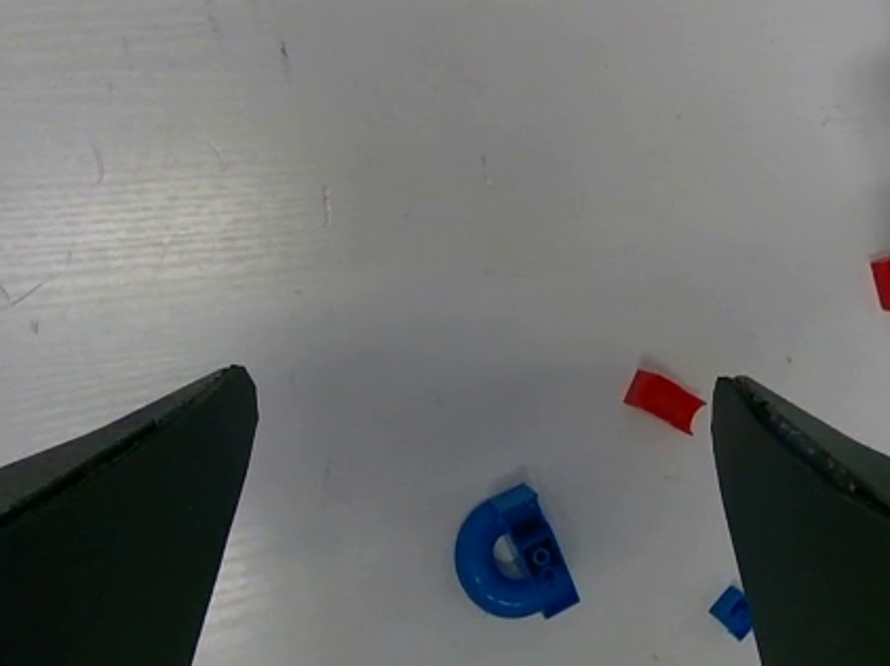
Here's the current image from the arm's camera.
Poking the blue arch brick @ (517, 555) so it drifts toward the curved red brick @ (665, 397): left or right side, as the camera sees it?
Left.
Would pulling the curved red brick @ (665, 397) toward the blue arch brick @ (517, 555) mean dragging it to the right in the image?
No.
